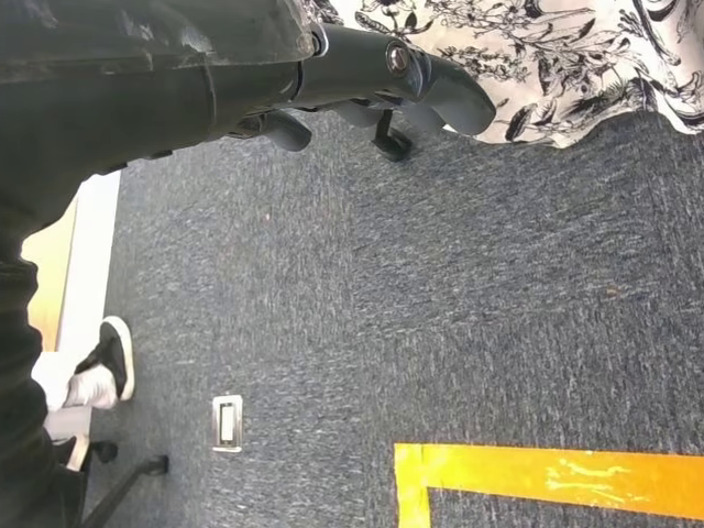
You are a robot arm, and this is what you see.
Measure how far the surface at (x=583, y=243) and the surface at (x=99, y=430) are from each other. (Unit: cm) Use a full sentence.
The straight-line distance between the surface at (x=583, y=243) and the surface at (x=99, y=430) is 165.2 centimeters.
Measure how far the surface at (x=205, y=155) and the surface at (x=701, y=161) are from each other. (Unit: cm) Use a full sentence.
The straight-line distance between the surface at (x=205, y=155) and the surface at (x=701, y=161) is 120.5 centimeters.
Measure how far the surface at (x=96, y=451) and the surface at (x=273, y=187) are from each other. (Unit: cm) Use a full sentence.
The straight-line distance between the surface at (x=96, y=451) and the surface at (x=273, y=187) is 111.8 centimeters.
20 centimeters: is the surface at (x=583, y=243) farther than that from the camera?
Yes
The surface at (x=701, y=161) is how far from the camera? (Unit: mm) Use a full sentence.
The surface at (x=701, y=161) has a depth from the camera of 511 millimeters.
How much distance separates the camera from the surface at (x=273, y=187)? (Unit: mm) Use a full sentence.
The z-distance from the camera to the surface at (x=273, y=187) is 1114 millimeters.
